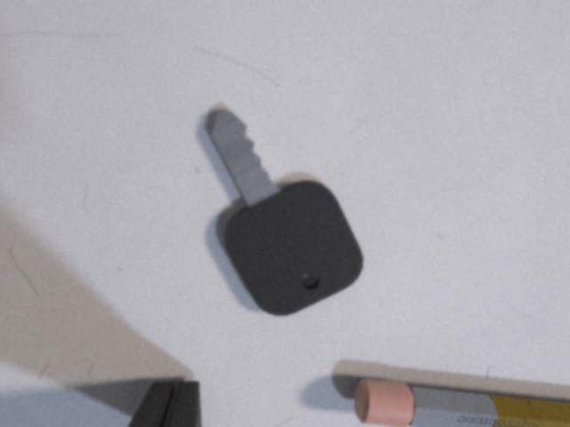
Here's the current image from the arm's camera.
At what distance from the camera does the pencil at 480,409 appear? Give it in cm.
Approximately 11.1 centimetres.
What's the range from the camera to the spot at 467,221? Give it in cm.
Approximately 10.8 centimetres.
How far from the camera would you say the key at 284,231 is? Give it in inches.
Approximately 4.0 inches.
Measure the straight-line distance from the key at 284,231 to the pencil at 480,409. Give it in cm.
Approximately 6.3 centimetres.
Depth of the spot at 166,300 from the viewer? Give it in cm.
Approximately 10.7 centimetres.
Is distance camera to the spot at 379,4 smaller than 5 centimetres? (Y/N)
N.
